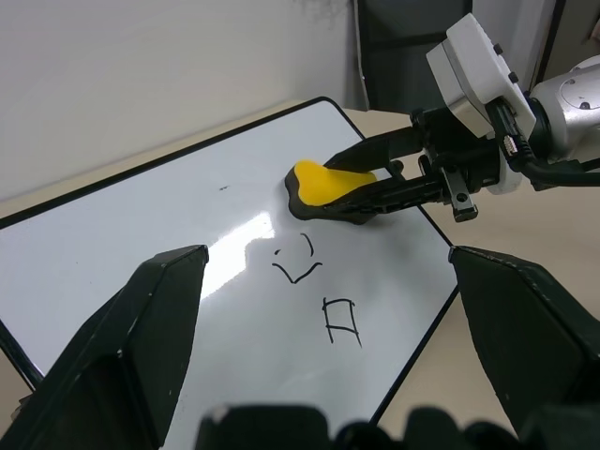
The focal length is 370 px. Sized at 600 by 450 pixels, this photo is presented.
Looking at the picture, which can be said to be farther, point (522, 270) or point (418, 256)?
point (418, 256)

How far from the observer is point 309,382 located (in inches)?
8.17

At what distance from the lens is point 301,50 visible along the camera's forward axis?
2.693 feet

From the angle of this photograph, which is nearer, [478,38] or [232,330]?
[478,38]

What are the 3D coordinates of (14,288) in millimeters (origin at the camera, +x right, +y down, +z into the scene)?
(-126, 27, 165)

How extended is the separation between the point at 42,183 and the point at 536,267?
1.777 ft

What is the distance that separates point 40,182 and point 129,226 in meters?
0.355

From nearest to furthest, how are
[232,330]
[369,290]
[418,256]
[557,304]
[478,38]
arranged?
1. [557,304]
2. [478,38]
3. [232,330]
4. [369,290]
5. [418,256]

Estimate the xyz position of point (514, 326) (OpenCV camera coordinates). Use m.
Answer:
(0.045, 0.021, 0.076)

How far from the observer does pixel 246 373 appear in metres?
0.194

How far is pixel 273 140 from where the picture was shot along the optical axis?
0.930 ft

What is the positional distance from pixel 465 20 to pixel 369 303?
17.3 centimetres

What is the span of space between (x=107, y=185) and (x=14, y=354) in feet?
0.309

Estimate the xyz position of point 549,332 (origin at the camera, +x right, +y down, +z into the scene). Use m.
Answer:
(0.046, 0.019, 0.066)

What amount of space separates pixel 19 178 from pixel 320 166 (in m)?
0.397

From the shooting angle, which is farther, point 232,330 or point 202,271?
point 232,330

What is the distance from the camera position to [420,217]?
324 millimetres

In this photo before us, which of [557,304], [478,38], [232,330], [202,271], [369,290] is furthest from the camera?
[369,290]

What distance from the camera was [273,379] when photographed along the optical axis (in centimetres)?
19.9

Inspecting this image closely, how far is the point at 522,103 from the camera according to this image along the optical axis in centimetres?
17.3

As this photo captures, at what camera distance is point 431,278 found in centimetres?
29.4

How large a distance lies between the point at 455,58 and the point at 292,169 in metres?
0.118

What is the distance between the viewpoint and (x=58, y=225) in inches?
7.30
